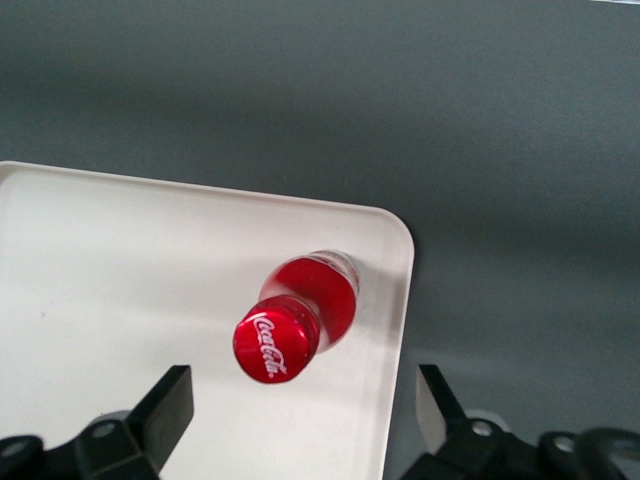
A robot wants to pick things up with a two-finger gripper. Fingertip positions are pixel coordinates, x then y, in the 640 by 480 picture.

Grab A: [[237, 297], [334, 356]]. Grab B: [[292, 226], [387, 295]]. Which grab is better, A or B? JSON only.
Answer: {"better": "A", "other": "misses"}

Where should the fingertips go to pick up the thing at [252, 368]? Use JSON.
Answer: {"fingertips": [[240, 293], [329, 366]]}

